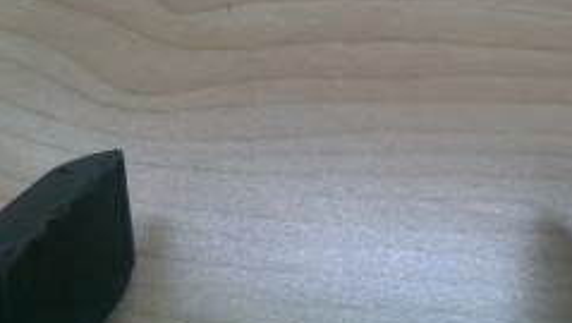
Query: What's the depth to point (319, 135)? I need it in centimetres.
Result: I'd estimate 11.3 centimeters.
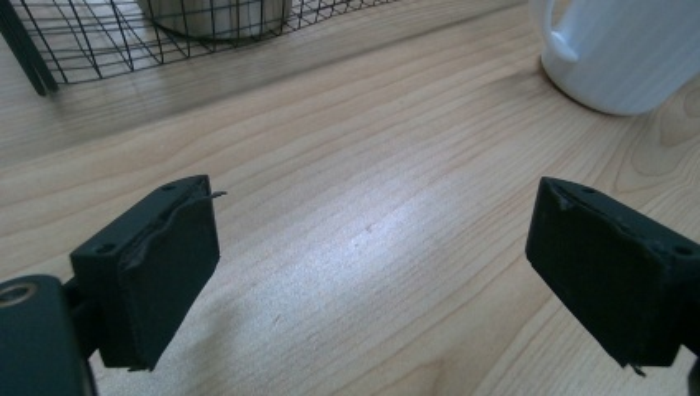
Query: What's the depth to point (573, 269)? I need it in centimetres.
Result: I'd estimate 8.0 centimeters.
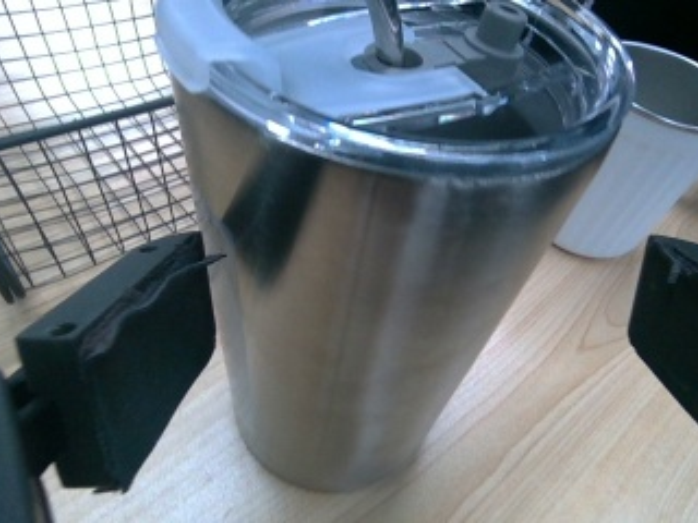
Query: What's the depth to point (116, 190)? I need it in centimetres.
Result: I'd estimate 27.7 centimeters.
